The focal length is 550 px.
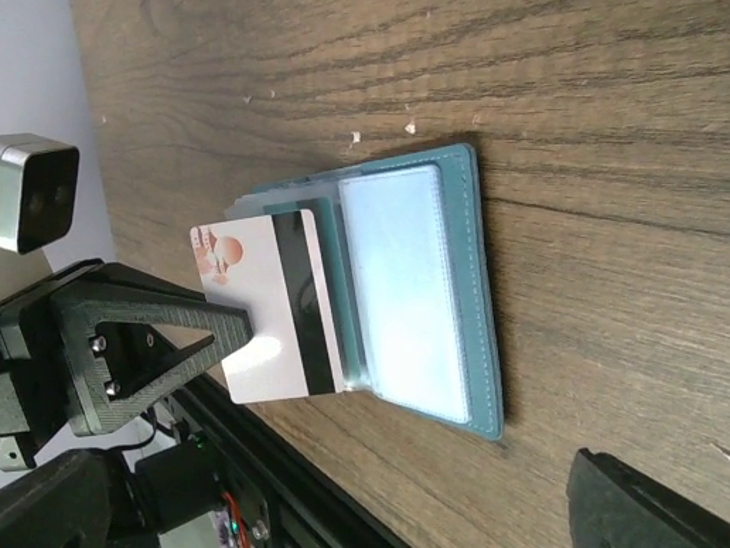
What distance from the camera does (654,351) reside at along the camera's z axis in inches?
6.12

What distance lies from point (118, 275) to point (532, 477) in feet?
0.634

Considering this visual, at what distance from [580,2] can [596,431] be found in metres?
0.124

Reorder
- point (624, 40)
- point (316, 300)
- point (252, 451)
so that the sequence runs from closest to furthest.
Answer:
1. point (624, 40)
2. point (316, 300)
3. point (252, 451)

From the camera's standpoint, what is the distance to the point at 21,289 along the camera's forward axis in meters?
0.230

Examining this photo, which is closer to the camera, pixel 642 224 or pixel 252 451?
pixel 642 224

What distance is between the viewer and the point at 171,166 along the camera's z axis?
410 millimetres

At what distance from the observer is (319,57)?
241mm

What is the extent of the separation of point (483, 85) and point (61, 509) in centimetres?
16.1

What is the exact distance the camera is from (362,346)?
24.8cm

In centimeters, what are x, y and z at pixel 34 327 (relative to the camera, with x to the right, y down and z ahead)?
(-13.0, 2.1, 20.7)

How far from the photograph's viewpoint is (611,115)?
15.0cm

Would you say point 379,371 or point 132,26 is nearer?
point 379,371

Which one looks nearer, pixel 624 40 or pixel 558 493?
pixel 624 40

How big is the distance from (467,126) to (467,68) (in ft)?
0.060

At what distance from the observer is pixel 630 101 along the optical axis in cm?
14.5

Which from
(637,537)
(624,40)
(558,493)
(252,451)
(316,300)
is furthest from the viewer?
(252,451)

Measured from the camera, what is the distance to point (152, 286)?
24.2 cm

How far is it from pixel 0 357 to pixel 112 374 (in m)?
0.043

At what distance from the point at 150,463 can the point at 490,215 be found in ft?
1.204

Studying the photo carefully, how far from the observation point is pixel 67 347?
222 millimetres

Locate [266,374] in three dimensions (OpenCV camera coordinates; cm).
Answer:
(-4.4, 4.5, 24.6)

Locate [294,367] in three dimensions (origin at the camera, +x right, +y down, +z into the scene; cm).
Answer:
(-3.1, 4.2, 24.4)
